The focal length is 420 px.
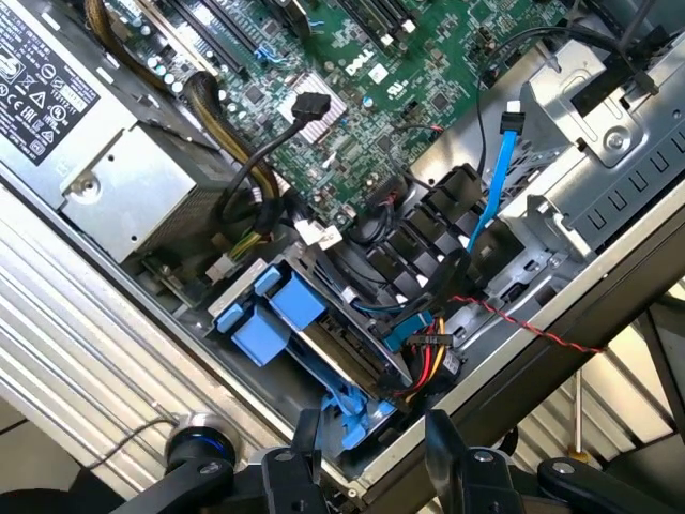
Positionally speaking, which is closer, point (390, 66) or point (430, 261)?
point (430, 261)

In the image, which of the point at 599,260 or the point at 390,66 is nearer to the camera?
the point at 599,260

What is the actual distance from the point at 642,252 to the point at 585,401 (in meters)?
0.273

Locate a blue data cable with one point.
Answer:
[495,183]

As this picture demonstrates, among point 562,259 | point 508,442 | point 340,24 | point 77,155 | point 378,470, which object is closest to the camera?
point 77,155

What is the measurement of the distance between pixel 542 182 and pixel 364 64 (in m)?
0.176

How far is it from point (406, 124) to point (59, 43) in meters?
0.250

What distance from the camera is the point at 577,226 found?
298 mm

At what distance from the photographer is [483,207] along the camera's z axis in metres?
0.300

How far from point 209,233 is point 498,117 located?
0.274m

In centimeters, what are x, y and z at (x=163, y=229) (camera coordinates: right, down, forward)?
(-10.3, -1.9, 24.2)

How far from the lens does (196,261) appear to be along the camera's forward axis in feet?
0.958

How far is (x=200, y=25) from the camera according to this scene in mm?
338

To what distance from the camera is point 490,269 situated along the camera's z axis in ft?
0.989

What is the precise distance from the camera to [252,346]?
0.248 metres

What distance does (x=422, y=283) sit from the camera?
0.989 feet

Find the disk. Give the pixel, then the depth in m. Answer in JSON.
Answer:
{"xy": [321, 341], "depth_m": 0.254}

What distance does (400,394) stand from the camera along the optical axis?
23.8 cm

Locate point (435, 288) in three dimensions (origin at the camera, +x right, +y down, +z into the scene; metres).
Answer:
(0.052, 0.015, 0.237)
